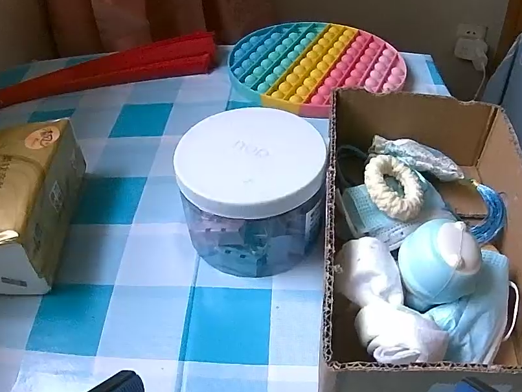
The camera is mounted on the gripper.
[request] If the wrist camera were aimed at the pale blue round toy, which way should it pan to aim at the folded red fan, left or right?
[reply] Left.
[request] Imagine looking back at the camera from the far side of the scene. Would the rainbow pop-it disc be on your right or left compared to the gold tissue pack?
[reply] Left.
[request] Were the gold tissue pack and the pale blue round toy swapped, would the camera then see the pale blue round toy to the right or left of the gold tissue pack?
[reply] Left.
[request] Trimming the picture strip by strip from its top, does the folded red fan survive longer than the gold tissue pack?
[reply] No.
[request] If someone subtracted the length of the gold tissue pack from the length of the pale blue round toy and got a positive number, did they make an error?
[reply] Yes.
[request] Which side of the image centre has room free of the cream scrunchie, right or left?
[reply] Left.
